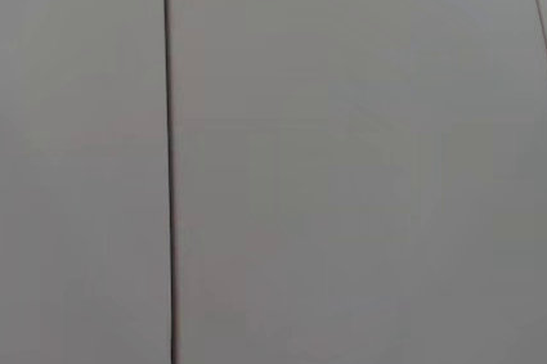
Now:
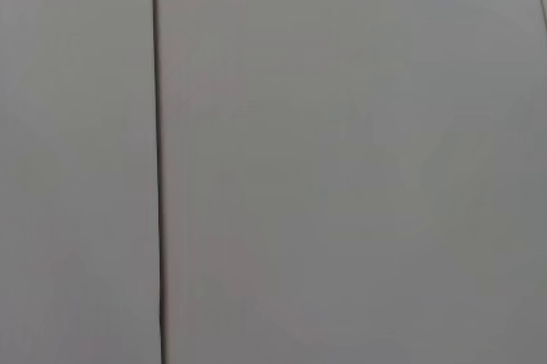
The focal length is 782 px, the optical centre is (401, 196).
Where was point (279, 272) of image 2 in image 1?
[288, 307]
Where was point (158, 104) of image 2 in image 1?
[171, 145]
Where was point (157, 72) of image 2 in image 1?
[170, 114]
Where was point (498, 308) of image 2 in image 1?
[505, 340]
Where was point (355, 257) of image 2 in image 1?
[363, 292]
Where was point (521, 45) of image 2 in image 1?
[525, 80]
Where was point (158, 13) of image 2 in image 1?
[171, 56]
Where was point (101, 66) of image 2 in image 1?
[115, 109]
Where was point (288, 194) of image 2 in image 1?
[297, 231]
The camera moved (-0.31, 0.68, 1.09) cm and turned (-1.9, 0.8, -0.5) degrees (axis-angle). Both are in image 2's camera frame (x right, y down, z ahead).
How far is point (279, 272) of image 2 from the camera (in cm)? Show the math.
In image 1: (288, 307)
Lens distortion: small
Without the rotation = (288, 307) rotated by (1.9, -0.8, 0.5) degrees = (276, 280)
Disparity in y = 280 − 272 = 8 px, too small to triangulate
Estimated depth ≈ 51.5 cm
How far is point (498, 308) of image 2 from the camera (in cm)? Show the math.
In image 1: (505, 340)
Lens distortion: small
Without the rotation = (505, 340) rotated by (1.9, -0.8, 0.5) degrees = (492, 314)
Disparity in x = 492 − 498 = -6 px, too small to triangulate
Estimated depth ≈ 60.6 cm
